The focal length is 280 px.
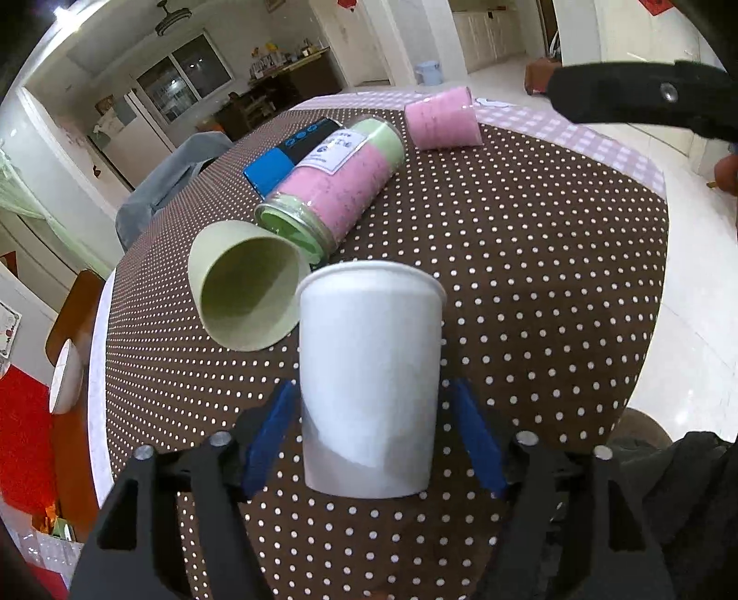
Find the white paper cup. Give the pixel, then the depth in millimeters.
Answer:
(369, 388), 90 millimeters

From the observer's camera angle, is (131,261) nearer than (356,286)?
No

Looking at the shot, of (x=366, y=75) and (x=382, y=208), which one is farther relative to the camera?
(x=366, y=75)

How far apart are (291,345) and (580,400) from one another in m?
0.177

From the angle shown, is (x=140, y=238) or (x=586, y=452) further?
(x=140, y=238)

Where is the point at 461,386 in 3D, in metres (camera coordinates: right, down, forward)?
(0.035, 0.029, 0.103)

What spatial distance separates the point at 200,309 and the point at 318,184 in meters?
0.110

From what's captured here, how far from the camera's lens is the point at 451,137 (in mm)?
228

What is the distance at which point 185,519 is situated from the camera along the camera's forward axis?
0.443 ft

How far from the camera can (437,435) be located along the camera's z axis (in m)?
0.127

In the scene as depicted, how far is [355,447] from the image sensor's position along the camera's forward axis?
87 millimetres

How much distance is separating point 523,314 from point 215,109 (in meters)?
5.133

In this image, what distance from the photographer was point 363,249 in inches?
8.28

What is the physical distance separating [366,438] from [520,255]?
0.147m

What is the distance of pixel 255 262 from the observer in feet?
0.647

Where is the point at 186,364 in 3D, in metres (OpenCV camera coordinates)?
(-0.166, 0.049, 0.214)

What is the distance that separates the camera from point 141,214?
0.652m

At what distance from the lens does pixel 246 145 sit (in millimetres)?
522
